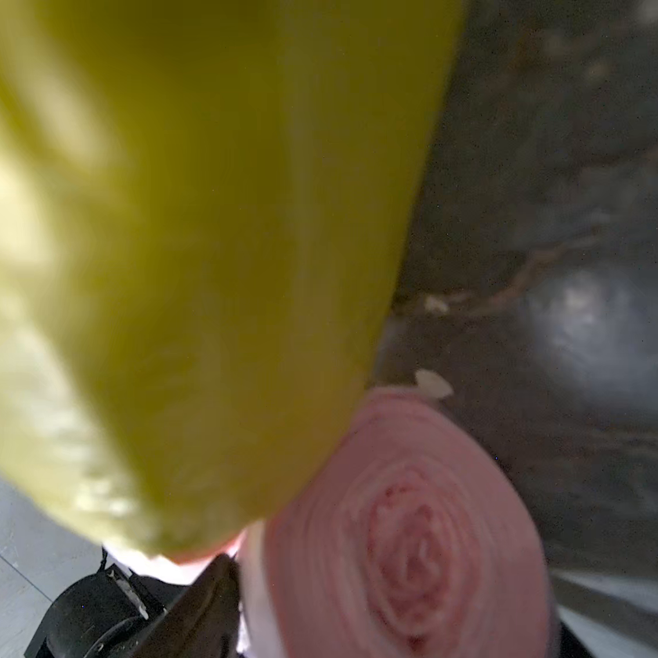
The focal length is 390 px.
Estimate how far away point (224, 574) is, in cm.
8.3
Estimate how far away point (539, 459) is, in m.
0.067
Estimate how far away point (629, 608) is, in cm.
7.5
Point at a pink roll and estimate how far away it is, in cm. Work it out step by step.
Pixel: (396, 584)
Edge pixels: (244, 543), (540, 543)
Size in the image = 540 - 244 = 296 px
True size ~ 5.1 cm
Distance from the camera = focal length * true size / size in the image = 390 * 5.1 / 296 = 6.7 cm
